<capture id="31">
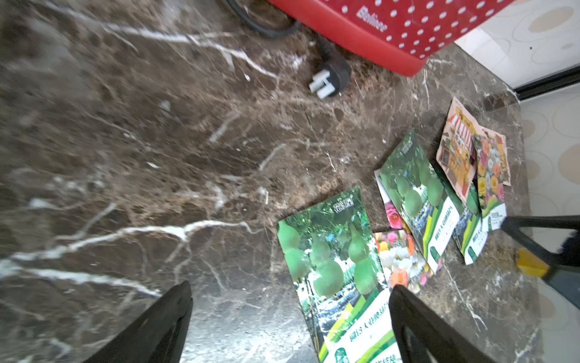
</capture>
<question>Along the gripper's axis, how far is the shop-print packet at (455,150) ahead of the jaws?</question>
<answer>Ignoring sideways offset, the shop-print packet at (455,150) is ahead of the fingertips along the approach axis by 28.4 cm.</answer>
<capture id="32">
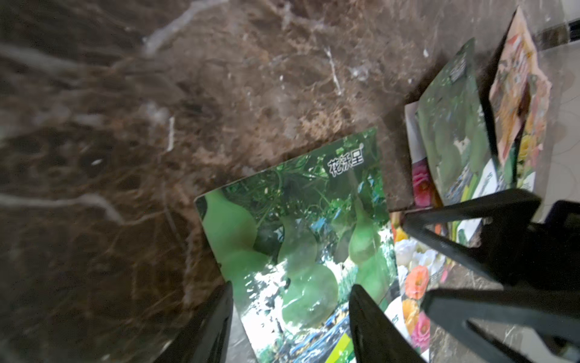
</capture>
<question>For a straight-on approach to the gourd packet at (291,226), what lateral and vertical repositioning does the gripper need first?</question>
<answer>Centering the claw on the gourd packet at (291,226) means moving it 0.2 cm to the right and 1.8 cm up.</answer>
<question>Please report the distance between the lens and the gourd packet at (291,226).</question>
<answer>In this image, the depth of the gourd packet at (291,226) is roughly 10.9 cm.</answer>
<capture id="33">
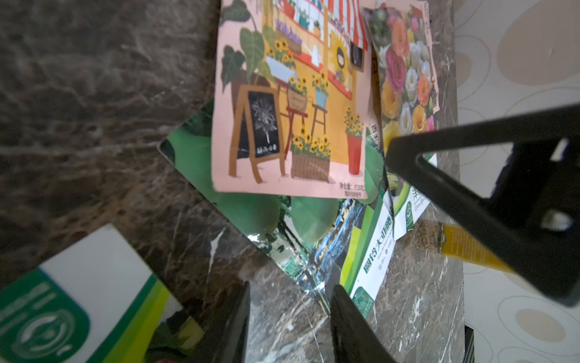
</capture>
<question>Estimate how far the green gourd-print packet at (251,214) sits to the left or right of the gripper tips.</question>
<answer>In the left-right direction, the green gourd-print packet at (251,214) is displaced from the claw by 1.8 cm to the left.</answer>
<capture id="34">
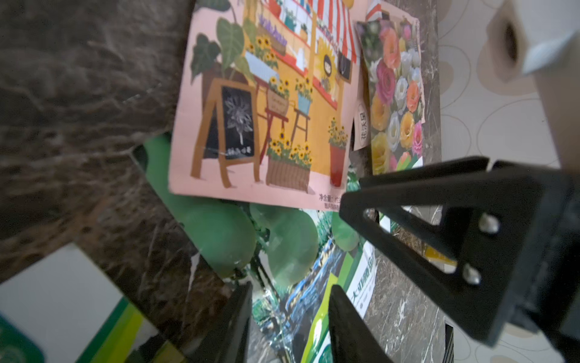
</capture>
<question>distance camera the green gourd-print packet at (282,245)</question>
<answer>The camera sees the green gourd-print packet at (282,245) at a depth of 11.0 cm.</answer>
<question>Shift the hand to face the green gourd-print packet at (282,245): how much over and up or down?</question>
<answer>Centering the claw on the green gourd-print packet at (282,245) means moving it 0.3 cm to the left and 0.9 cm up.</answer>
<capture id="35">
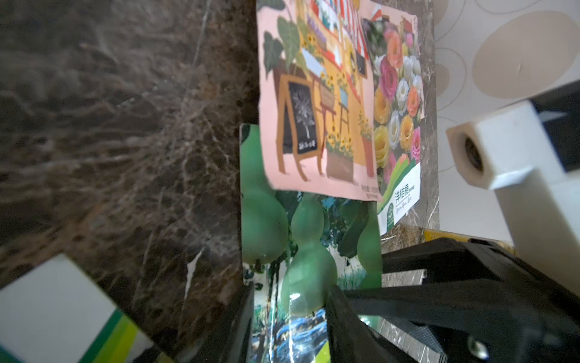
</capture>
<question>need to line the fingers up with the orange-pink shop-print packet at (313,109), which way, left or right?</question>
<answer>To bring the tool in line with the orange-pink shop-print packet at (313,109), nudge it right.</answer>
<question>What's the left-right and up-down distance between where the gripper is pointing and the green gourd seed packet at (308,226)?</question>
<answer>Centering the claw on the green gourd seed packet at (308,226) means moving it 1.2 cm to the right and 1.5 cm up.</answer>
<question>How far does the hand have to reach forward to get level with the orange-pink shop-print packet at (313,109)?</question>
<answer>Depth-wise, along the approach, the orange-pink shop-print packet at (313,109) lies in front of the fingers by 4.3 cm.</answer>
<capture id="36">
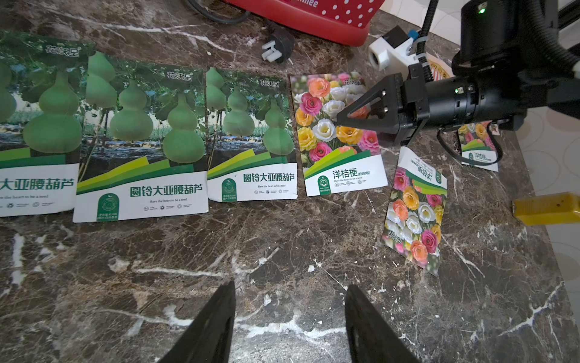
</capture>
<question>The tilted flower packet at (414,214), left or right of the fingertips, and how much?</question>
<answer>For the fingers to line up with the tilted flower packet at (414,214), the hand should shift 20.8 cm to the right.</answer>
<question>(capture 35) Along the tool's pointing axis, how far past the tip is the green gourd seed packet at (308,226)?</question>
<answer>Counting only the direction the gripper points, the green gourd seed packet at (308,226) is ahead of the jaw tips by 2.9 cm.</answer>
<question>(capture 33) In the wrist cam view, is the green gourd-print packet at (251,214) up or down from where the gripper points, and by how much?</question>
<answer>In the gripper's frame, the green gourd-print packet at (251,214) sits relative to its pointing line, up or down, at 3.0 cm up.</answer>
